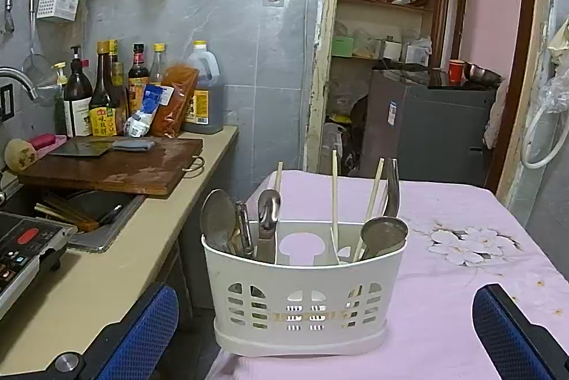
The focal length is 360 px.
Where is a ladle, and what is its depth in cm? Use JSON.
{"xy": [384, 233], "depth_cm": 32.5}
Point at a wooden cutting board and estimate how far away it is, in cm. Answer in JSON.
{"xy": [112, 169], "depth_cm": 60.7}
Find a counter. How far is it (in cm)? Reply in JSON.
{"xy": [59, 303], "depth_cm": 32.3}
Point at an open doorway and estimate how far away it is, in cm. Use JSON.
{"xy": [425, 42], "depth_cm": 205.4}
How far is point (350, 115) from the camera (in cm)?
205.7
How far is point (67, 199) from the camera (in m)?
0.605
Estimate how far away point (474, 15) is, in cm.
172.2
